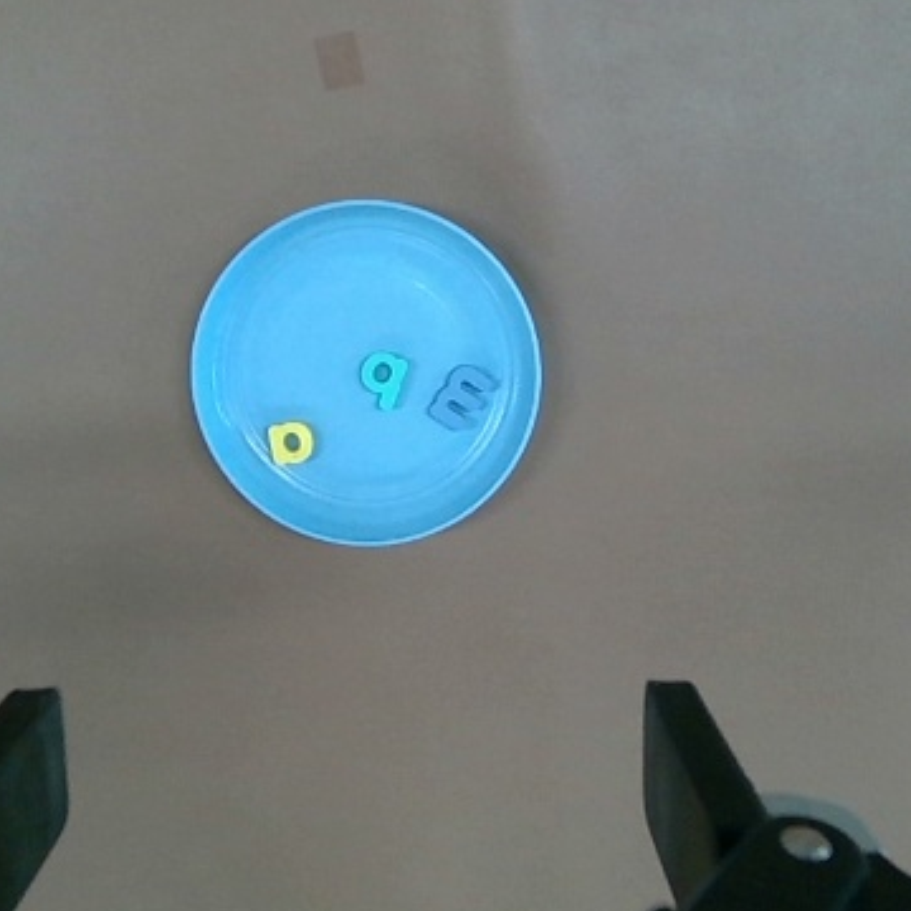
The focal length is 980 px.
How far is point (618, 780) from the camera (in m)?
0.604
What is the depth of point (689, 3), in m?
0.551
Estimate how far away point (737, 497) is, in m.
0.584
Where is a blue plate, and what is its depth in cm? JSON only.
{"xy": [365, 345], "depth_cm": 57.0}
